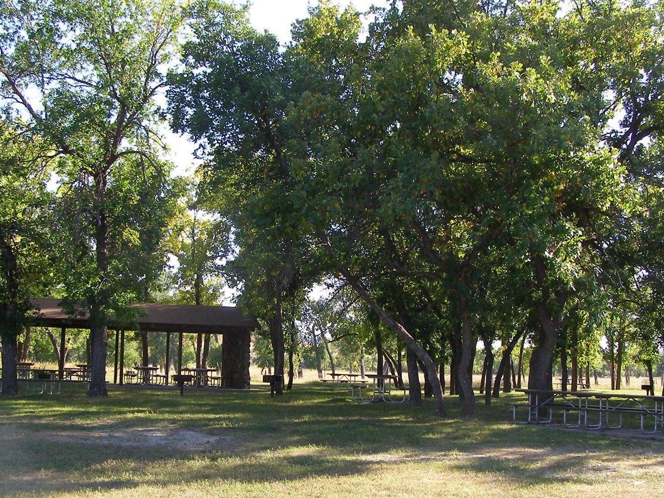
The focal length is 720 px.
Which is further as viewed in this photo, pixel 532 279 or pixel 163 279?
pixel 163 279

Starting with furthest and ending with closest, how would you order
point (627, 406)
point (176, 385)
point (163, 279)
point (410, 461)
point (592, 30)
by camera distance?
1. point (163, 279)
2. point (176, 385)
3. point (627, 406)
4. point (592, 30)
5. point (410, 461)

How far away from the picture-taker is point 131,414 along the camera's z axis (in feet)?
51.7

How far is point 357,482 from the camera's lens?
26.7 ft

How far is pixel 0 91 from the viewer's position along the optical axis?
68.2ft

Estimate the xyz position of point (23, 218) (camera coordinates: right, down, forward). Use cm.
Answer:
(-884, -88, 2075)

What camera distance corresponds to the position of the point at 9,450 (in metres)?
10.1

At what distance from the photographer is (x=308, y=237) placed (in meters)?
16.5

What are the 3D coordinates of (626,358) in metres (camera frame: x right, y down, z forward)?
(16.18, 6.00, 39.14)

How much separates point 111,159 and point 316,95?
9.71 metres

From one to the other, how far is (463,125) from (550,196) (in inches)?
79.8

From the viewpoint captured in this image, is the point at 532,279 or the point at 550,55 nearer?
the point at 550,55

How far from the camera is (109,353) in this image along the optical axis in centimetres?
5470

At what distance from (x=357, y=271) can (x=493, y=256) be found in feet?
11.2

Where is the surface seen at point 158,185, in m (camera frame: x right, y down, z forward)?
(-5.19, -1.90, 21.59)

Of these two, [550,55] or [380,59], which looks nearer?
[550,55]

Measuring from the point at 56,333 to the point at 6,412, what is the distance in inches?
1491

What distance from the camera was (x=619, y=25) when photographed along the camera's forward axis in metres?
14.1

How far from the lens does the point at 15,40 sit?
67.8 feet

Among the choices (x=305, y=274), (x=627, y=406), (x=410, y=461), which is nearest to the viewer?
(x=410, y=461)

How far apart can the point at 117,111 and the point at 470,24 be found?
1260cm

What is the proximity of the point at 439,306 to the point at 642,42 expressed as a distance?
927 cm

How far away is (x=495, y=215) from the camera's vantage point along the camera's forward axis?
1307 centimetres
